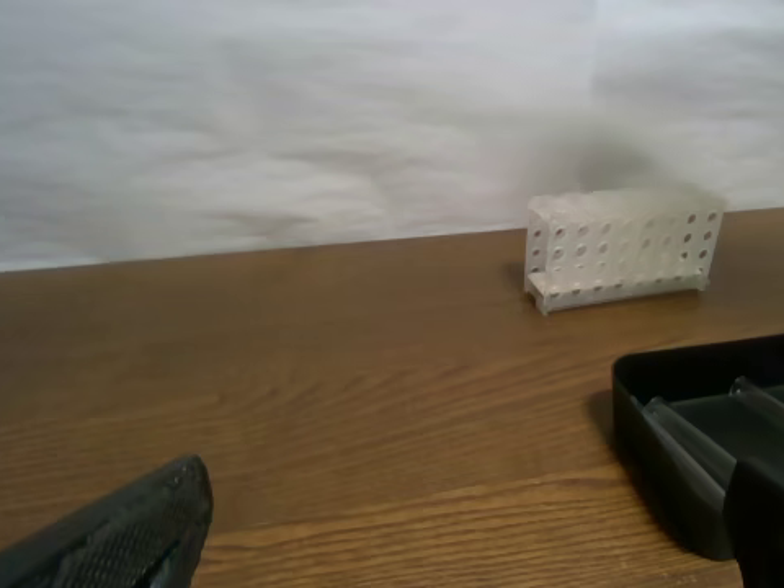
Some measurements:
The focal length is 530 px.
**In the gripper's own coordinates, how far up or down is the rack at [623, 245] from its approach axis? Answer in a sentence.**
Go 10.2 cm down.

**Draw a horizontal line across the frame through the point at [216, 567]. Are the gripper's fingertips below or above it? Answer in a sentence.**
In the frame, the gripper's fingertips are above the point at [216, 567].

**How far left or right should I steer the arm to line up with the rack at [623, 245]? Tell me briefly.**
Looks like 12.1 cm right.

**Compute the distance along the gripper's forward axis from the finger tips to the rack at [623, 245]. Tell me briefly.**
39.2 cm more.

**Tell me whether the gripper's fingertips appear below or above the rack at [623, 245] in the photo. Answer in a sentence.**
In the photo, the gripper's fingertips are below the rack at [623, 245].

